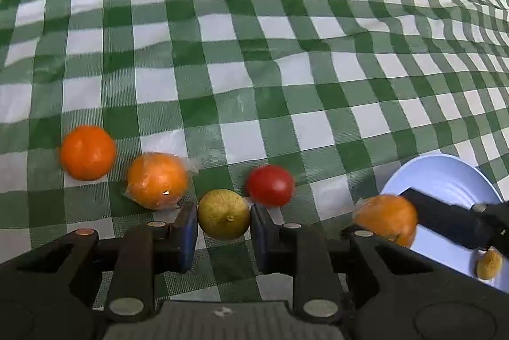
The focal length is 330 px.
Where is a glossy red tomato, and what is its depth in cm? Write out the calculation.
Pixel: (270, 185)
Opposite edges: (247, 176), (293, 195)
Apparent size = √((293 − 247)² + (195 − 176)²) = 50 px
Physical size ≈ 3.6 cm
Distance = focal length × physical size / apparent size = 330 × 3.6 / 50 = 23.8 cm
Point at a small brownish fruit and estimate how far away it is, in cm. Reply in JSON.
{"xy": [490, 264], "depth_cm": 21.3}
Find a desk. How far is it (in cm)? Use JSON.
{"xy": [235, 34], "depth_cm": 30.1}
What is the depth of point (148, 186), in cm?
19.8
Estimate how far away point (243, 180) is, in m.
0.245
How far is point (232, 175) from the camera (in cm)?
24.5
